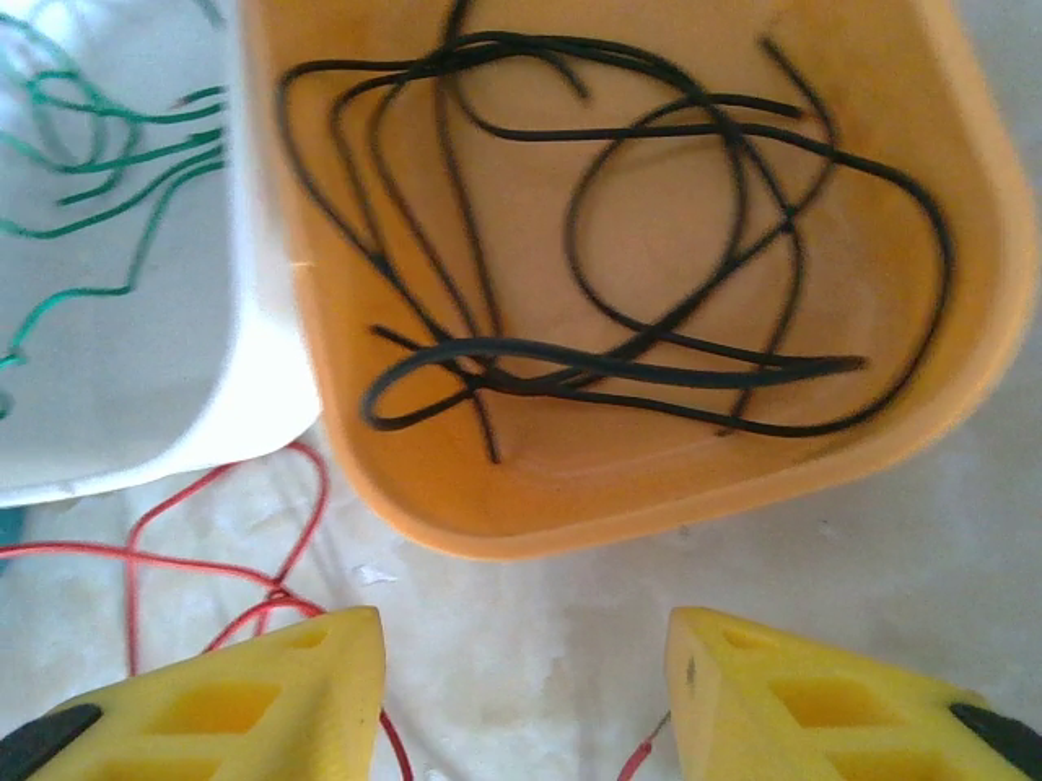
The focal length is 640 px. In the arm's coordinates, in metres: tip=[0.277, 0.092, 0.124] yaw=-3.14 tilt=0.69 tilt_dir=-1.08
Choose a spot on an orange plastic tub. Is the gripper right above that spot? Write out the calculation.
Orange plastic tub: at (969, 309)
Where the gripper would land: (654, 560)
Offset right in the picture ~ 0.075 m
Offset up in the picture ~ 0.058 m
Picture right, in the arm's axes = (cos(yaw), sin(yaw)) = (cos(-3.14), sin(-3.14)) = (-1.000, -0.002)
Picture up, in the arm's axes = (-sin(yaw), cos(yaw)) = (0.002, -1.000)
Move = offset right * picture right + offset up * picture up = 0.075 * (-1.000, -0.002) + 0.058 * (0.002, -1.000) = (-0.075, -0.058) m
Target = tip + move = (0.277, 0.092) + (-0.075, -0.058) = (0.202, 0.034) m
Distance to move = sqrt((-0.075)**2 + (-0.058)**2) = 0.095 m
Lined up (within 0.02 m)? 0.095 >= 0.02, so no
